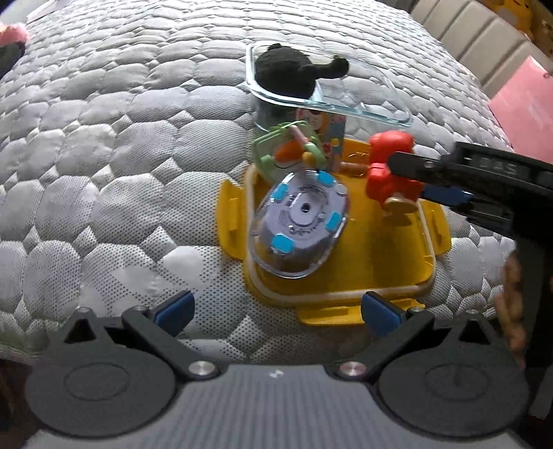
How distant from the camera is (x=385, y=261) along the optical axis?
0.213 meters

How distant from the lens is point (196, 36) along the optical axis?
319 mm

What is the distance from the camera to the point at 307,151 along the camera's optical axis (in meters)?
0.179

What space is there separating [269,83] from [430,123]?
0.289 metres

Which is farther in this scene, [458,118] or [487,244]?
[458,118]

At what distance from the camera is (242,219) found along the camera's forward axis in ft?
0.658

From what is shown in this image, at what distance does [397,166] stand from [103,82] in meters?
0.367

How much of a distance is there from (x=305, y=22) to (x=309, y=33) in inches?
2.99

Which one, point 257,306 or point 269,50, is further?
point 269,50

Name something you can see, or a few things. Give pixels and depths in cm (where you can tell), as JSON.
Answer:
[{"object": "glass container", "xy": [332, 107]}, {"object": "green toy", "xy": [287, 149], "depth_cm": 19.5}, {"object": "upside-down clear computer mouse", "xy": [301, 225]}, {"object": "grey quilted mattress", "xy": [121, 155], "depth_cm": 20.8}, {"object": "pink box", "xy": [525, 104]}, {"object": "yellow snap-lock lid", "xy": [380, 256], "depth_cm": 21.4}]

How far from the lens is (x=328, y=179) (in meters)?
0.190

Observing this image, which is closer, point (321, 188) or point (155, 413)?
point (155, 413)

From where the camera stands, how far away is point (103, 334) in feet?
0.220

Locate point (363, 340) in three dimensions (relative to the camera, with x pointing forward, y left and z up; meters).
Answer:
(0.192, -0.072, -0.089)

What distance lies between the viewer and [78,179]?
18.8cm

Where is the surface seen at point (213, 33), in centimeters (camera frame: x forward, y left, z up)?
(33.0, 10.7, 33.9)

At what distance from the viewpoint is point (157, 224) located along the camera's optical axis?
7.53 inches

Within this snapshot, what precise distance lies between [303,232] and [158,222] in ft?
0.378
